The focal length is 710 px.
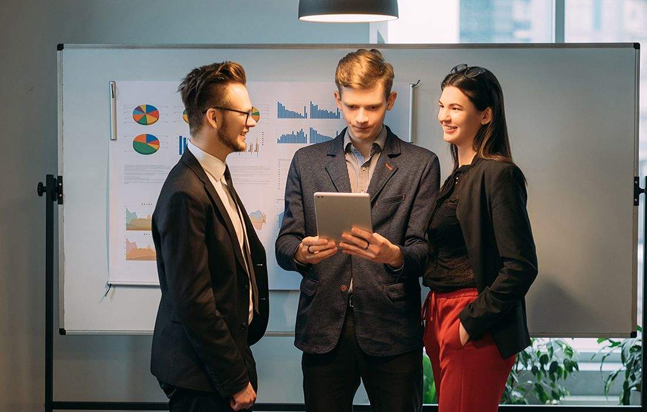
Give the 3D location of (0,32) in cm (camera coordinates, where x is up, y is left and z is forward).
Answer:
(86, 161, 354)

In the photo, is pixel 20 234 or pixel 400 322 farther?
pixel 20 234

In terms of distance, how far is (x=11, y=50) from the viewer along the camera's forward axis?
140 inches

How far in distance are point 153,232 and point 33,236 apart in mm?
1901

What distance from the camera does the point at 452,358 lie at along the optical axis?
224 centimetres

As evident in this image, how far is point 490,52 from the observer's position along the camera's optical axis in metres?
3.09

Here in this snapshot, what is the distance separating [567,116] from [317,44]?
1133 mm

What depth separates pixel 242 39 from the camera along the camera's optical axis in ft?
11.9

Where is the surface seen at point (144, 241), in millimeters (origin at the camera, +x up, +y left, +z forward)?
(-155, 795, 3145)

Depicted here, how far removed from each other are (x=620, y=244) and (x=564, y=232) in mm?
242

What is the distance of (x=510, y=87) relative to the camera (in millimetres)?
3090

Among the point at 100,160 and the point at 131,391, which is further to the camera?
the point at 131,391

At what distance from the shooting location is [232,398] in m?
2.00

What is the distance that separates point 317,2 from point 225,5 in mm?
1253

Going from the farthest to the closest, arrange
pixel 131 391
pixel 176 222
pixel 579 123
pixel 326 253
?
pixel 131 391 > pixel 579 123 > pixel 326 253 > pixel 176 222

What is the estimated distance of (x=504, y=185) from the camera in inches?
85.0

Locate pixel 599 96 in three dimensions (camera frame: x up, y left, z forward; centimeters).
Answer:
(47, -120, 308)

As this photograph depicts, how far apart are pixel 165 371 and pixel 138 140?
4.67 feet

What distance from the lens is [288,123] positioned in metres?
3.11

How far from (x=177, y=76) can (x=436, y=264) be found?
1.50 meters

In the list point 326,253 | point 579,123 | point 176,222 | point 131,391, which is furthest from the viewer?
point 131,391

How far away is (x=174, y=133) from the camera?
10.2ft

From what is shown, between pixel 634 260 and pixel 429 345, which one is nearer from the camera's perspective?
pixel 429 345
